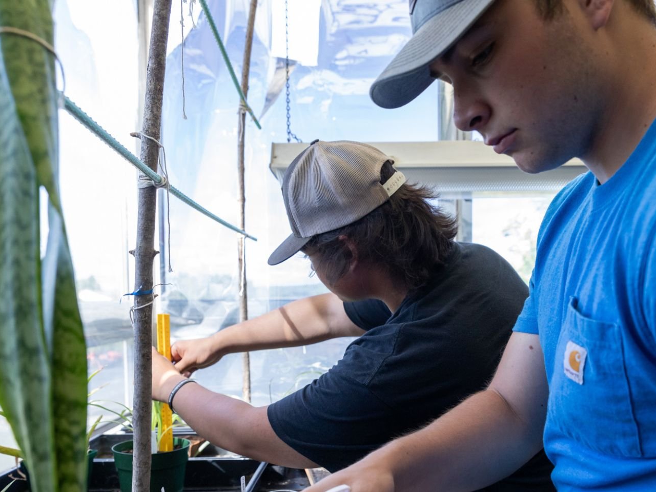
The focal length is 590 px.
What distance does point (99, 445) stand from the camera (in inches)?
61.6

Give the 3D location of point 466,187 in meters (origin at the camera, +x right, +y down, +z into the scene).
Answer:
(0.39, -0.17, 1.65)

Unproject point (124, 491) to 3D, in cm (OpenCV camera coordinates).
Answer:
(-37, 46, 115)

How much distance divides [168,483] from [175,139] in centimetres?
112

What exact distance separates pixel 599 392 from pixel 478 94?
0.34m

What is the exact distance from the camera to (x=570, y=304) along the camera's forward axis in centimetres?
63

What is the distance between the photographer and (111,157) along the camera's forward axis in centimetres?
161

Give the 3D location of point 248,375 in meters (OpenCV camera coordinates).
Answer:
(-0.24, 0.39, 1.82)

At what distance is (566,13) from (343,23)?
164 centimetres

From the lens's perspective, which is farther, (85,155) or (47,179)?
(85,155)

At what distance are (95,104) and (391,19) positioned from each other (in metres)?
1.06

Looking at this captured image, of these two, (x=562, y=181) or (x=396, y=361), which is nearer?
(x=396, y=361)

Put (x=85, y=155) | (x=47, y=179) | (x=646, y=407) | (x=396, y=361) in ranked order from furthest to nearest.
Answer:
(x=85, y=155)
(x=396, y=361)
(x=646, y=407)
(x=47, y=179)

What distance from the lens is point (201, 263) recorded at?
2017 mm

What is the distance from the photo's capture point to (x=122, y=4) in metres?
1.71

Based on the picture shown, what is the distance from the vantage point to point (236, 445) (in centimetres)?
111

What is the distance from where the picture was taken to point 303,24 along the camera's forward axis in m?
2.05

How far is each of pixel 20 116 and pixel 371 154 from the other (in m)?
0.99

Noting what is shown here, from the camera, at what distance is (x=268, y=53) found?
212 cm

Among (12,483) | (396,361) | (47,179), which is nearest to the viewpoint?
(47,179)

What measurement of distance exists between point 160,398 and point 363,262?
1.61 feet

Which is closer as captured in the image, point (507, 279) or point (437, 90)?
point (507, 279)

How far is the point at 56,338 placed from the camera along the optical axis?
0.86 ft
